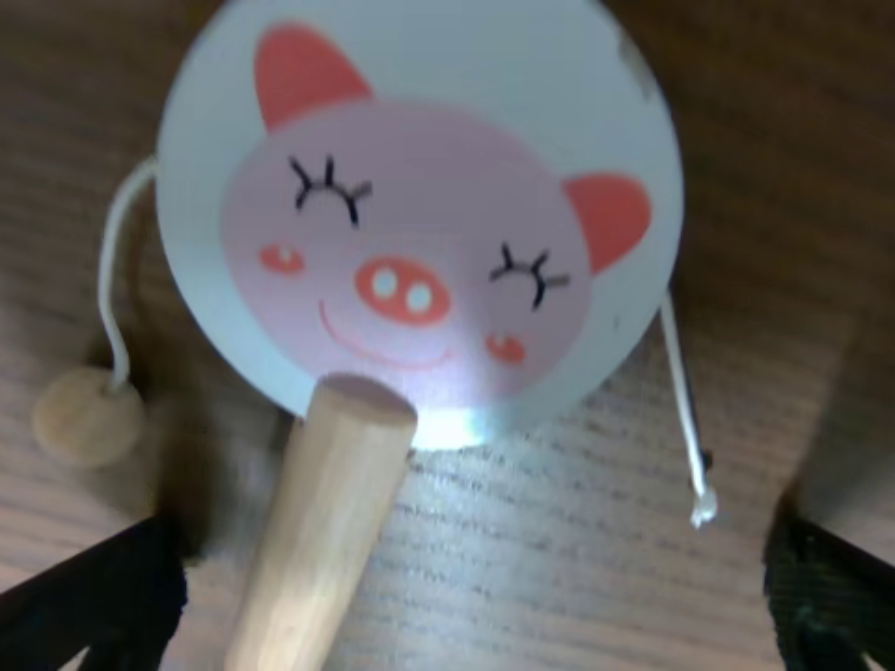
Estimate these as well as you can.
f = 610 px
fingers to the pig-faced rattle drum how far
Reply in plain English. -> The pig-faced rattle drum sits 0.06 meters from the gripper's fingertips.
